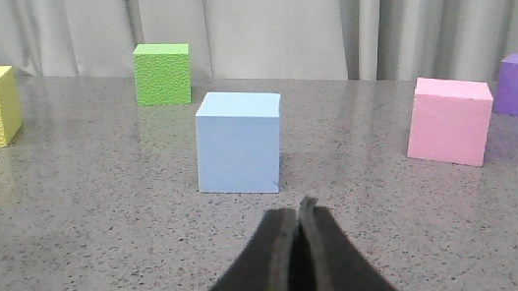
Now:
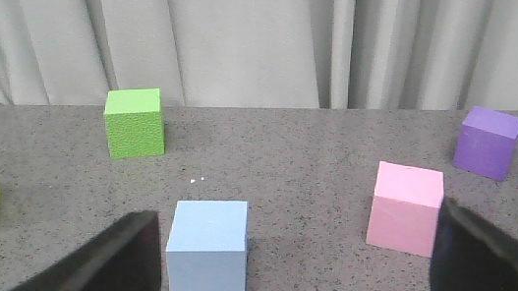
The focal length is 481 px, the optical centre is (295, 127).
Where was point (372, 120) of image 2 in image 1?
[403, 86]
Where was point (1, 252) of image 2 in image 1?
[21, 157]
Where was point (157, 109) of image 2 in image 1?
[186, 53]
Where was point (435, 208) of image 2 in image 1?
[484, 101]
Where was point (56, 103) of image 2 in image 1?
[85, 74]
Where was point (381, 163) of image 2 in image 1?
[420, 80]
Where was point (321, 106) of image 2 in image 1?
[350, 79]
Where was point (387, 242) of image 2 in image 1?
[431, 151]
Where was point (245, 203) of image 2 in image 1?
[278, 95]
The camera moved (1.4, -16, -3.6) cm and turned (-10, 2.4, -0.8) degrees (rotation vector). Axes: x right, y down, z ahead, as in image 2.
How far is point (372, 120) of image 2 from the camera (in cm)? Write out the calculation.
Same point in image 1: (403, 86)
Lens distortion: small
Corrected for the turn = (403, 86) rotated by (10, -2.4, 0.8) degrees = (386, 1)
Disparity in y = 1 - 120 = -119 px
Pixels from centre = 1 - 127 = -126 px
Depth = (focal length × move down - pixels from centre × move ahead) / disparity = (481 × (-16) - (-126) × (-3.6)) / (-119) = (-7696 - 453.6) / (-119) = -8149.6 / (-119) = 68.5 cm
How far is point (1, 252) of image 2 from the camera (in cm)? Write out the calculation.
Same point in image 1: (21, 157)
Lens distortion: small
Corrected for the turn = (21, 157) rotated by (10, -2.4, 0.8) degrees = (-8, 68)
Disparity in y = 68 - 252 = -184 px
Pixels from centre = 68 - 127 = -59 px
Depth = (focal length × move down - pixels from centre × move ahead) / disparity = (481 × (-16) - (-59) × (-3.6)) / (-184) = (-7696 - 212.4) / (-184) = -7908.4 / (-184) = 43.0 cm
